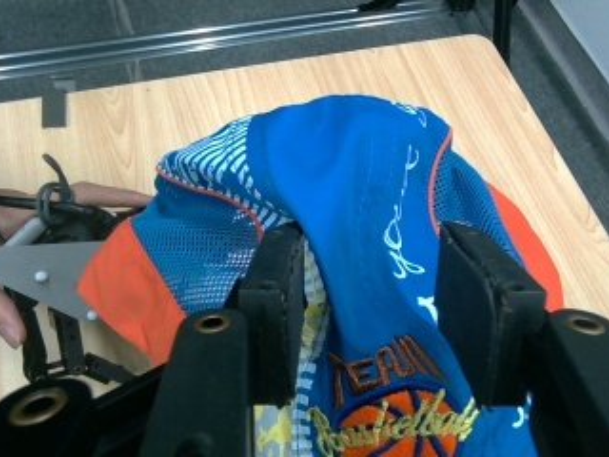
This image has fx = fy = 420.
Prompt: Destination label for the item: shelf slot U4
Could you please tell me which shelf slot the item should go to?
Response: The item should go to shelf slot U4.

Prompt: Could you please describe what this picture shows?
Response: A black gripper is positioned over a blue and orange fabric cap with mesh panels and embroidery, lying on a light wood-grain tabletop, with part of another device and a person's fingers at the left.

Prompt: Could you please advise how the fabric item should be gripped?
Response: Gently, by a fold of cloth

Prompt: How much is the distance from pixel (295, 99) to the blue cap at (362, 218)? In cm, please. Round it. Write numbers in words.
Response: Thirty-six centimetres

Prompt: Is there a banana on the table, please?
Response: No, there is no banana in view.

